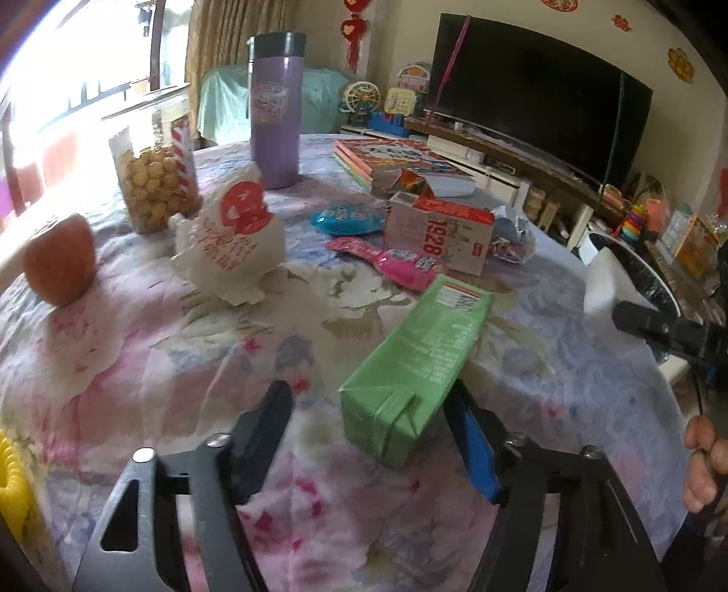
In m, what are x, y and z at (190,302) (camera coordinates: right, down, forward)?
(-0.116, -0.008, 0.158)

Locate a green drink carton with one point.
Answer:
(419, 364)

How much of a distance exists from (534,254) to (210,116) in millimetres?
2031

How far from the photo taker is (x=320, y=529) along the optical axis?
91mm

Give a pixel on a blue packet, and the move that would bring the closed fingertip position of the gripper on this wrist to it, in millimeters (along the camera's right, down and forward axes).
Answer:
[346,218], offset (-19, -117, 103)

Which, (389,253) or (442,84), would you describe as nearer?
(389,253)

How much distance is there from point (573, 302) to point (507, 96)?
1.399 m

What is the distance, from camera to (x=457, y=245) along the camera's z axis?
0.197 meters

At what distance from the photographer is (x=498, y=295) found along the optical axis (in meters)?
0.195

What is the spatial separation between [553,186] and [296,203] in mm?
1399

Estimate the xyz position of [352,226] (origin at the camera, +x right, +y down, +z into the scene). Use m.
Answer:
(-0.013, -0.074, 0.231)

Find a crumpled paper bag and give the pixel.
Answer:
[232, 245]

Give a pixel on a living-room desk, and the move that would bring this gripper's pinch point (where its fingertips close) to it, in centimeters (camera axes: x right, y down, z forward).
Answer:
[592, 364], offset (16.8, 0.3, 2.8)

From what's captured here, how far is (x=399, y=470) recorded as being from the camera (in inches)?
4.41

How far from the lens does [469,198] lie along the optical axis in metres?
0.328

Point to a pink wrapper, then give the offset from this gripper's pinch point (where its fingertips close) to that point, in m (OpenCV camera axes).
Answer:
[391, 261], offset (0.016, -0.071, 0.059)

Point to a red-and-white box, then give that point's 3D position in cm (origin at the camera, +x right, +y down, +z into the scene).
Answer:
[439, 232], at (5.2, -6.0, 19.6)

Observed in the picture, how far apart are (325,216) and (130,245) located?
20.2 cm

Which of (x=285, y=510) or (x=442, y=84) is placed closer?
(x=285, y=510)

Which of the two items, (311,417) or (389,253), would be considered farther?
(389,253)

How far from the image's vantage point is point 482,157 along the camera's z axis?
3.780 feet

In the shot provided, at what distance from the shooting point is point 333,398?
0.132m

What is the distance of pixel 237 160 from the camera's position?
0.358 meters
